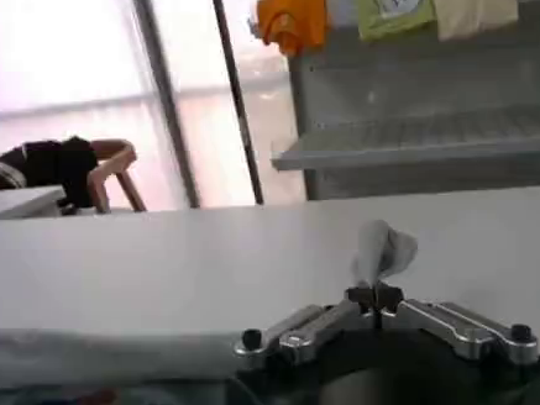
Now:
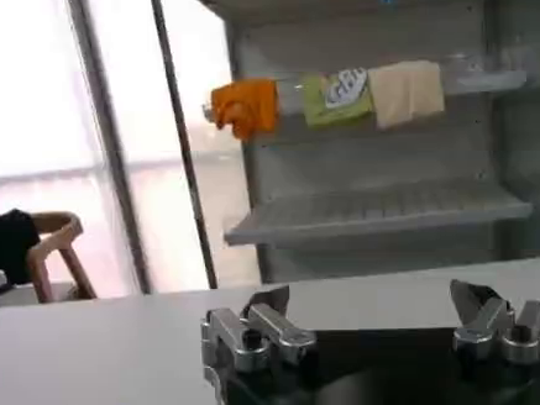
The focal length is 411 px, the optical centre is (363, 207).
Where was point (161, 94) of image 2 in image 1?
[206, 15]
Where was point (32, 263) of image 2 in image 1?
[92, 187]
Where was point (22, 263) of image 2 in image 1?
[84, 187]
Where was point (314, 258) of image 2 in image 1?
[363, 189]
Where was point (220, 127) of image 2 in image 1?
[266, 44]
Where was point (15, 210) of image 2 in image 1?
[75, 137]
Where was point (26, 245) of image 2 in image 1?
[86, 169]
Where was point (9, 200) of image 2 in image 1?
[69, 128]
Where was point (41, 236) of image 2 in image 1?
[99, 161]
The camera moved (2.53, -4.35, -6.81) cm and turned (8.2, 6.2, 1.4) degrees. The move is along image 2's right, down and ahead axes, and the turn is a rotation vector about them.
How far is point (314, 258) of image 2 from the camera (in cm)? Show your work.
Match in image 1: (363, 189)
Lens distortion: small
With the camera's turn undone = (363, 189) rotated by (-8.2, -6.2, -1.4) degrees = (318, 249)
Disparity in y = 249 - 258 = -9 px, too small to triangulate
Estimated depth: about 158.4 cm
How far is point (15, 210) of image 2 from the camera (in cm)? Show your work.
Match in image 1: (75, 137)
Lens distortion: small
With the camera's turn undone = (75, 137) rotated by (-8.2, -6.2, -1.4) degrees = (7, 201)
Disparity in y = 201 - 210 = -9 px, too small to triangulate
Estimated depth: about 173.6 cm
